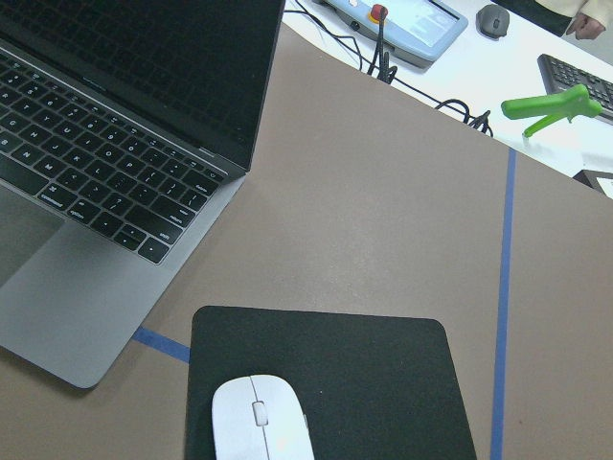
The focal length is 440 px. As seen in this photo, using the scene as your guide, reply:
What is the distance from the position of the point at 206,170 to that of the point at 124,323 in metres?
0.147

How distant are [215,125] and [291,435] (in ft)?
0.770

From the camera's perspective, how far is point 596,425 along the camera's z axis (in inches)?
14.77

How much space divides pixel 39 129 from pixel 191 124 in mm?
117

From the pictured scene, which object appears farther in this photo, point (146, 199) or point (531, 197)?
point (531, 197)

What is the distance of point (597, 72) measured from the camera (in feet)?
3.375

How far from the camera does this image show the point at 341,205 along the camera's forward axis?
0.417 meters

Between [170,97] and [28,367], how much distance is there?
21.4 centimetres

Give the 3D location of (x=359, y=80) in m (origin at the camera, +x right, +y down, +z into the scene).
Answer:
(0.063, -0.180, 0.531)

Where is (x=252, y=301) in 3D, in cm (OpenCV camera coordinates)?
(-4.1, 5.2, 33.6)

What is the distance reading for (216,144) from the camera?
37.8 cm

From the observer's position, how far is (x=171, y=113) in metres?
0.369

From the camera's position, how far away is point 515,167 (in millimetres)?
540

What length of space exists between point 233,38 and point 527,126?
695 millimetres

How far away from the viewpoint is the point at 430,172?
1.582 feet

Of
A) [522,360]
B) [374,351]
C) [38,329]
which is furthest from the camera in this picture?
[522,360]

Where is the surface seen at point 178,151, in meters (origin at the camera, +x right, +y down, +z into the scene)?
(-0.110, -0.069, 0.381)

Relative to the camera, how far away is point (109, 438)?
0.856 feet

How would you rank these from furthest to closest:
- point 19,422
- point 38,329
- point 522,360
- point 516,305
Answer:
1. point 516,305
2. point 522,360
3. point 38,329
4. point 19,422

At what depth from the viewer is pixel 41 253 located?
0.981ft

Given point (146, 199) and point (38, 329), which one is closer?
point (38, 329)

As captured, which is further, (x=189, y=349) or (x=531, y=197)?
(x=531, y=197)

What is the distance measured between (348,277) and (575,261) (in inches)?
10.94
